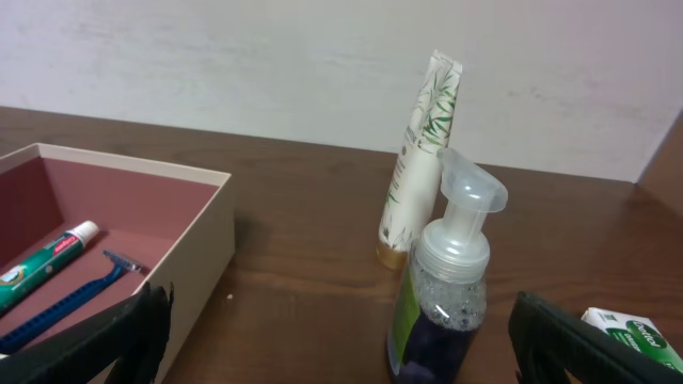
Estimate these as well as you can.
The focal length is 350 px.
If someone said the camera shows the white leaf-printed tube on the gripper's left, would you agree or disagree? -> disagree
If you subtract the horizontal image position of the white leaf-printed tube from that of the green packet at [632, 329], measured from the left edge, is the result positive? -> yes
After applying np.flipud to the image, which would appear higher, the white leaf-printed tube or the green packet at [632, 329]? -> the green packet
